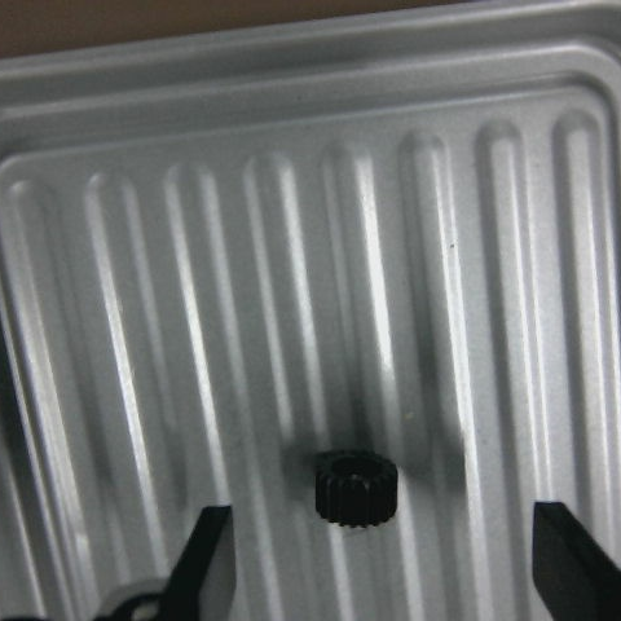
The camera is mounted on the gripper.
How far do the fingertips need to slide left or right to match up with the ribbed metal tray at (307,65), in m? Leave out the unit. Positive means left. +0.019
